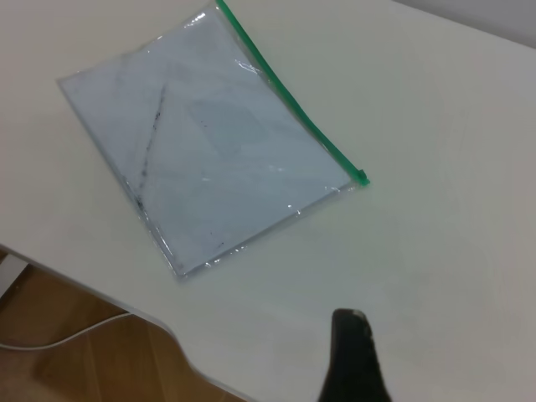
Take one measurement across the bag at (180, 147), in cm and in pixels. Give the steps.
Physical size ≈ 22.7 cm
Edges: (121, 184), (276, 88)
Size in pixels = sqrt((276 - 121)^2 + (184 - 88)^2) = 182 px
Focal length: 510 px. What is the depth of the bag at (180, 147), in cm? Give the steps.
Depth = focal length * physical size / size in pixels = 510 * 22.7 / 182 = 63.6 cm
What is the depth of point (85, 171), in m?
0.56
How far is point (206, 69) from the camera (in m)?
0.65
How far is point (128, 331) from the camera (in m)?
1.32
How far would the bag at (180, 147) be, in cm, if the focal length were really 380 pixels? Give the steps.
Depth = focal length * physical size / size in pixels = 380 * 22.7 / 182 = 47.4 cm
